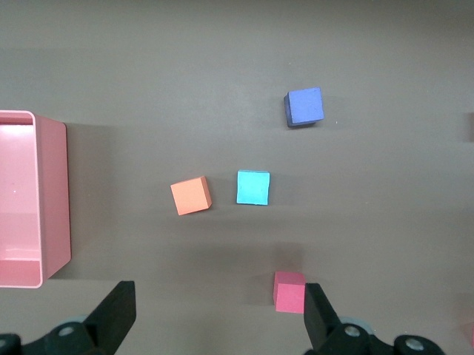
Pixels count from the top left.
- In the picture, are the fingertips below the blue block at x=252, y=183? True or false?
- True.
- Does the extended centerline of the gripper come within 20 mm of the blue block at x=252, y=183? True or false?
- False.
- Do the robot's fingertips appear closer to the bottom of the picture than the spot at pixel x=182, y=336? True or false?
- False.
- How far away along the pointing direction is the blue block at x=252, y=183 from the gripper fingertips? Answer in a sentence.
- The forward distance from the fingertips along the gripper's pointing direction to the blue block at x=252, y=183 is 37.8 cm.
